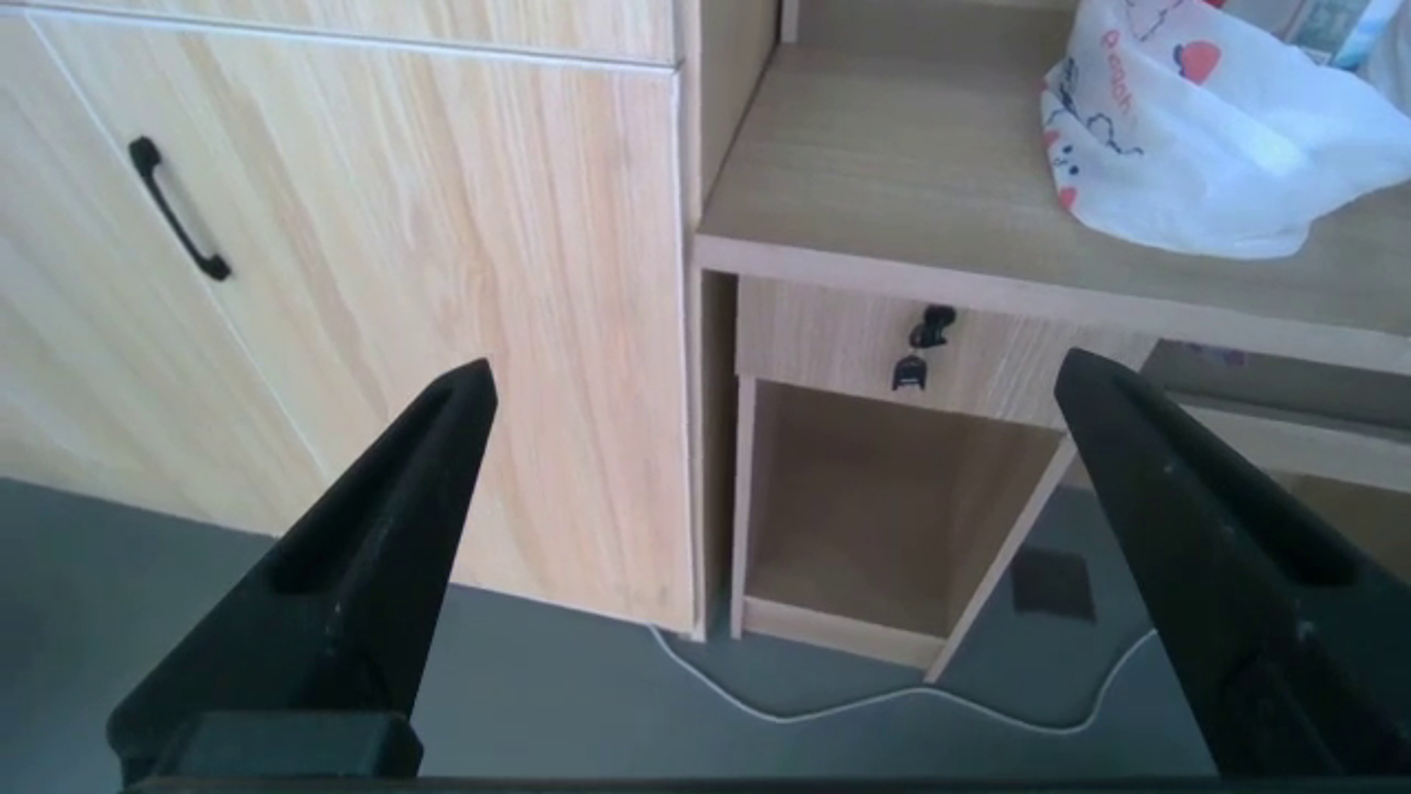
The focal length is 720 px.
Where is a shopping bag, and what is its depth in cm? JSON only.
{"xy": [1235, 122], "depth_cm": 41.5}
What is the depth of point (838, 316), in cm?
52.3
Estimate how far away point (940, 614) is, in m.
0.919
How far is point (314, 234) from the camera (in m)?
0.558
